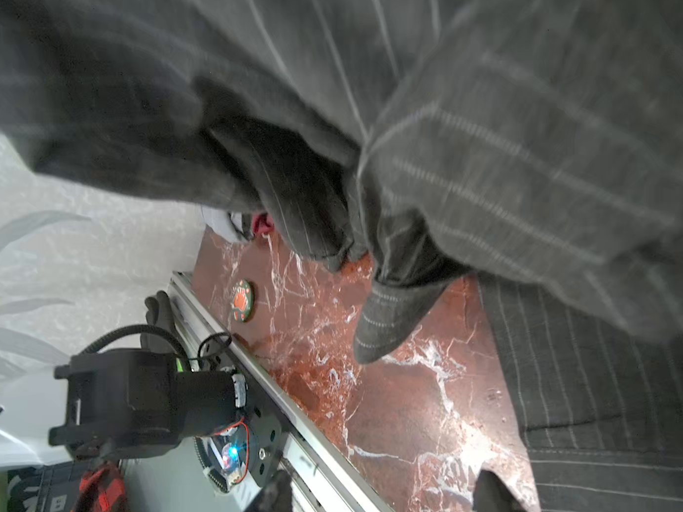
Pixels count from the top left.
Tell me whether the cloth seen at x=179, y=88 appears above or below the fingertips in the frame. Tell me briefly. The cloth seen at x=179, y=88 appears above the fingertips in the frame.
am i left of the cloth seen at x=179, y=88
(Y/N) N
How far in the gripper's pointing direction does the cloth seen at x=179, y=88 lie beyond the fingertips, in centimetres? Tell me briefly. 7 cm forward.
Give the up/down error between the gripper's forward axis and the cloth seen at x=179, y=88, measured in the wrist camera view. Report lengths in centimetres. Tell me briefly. Estimate: 10 cm up.
